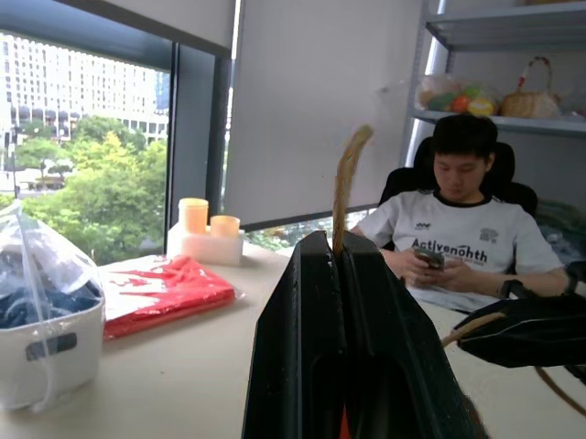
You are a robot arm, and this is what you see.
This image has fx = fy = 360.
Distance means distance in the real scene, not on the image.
Euclidean the spot at pixel (223, 272)–the spot at pixel (244, 267): 5.0 centimeters
camera-nearest of the spot at pixel (566, 282) and the spot at pixel (274, 296): The spot at pixel (274, 296)
the spot at pixel (244, 267) depth value: 73.8 centimeters
the spot at pixel (451, 99) distance to camera: 149.1 centimeters
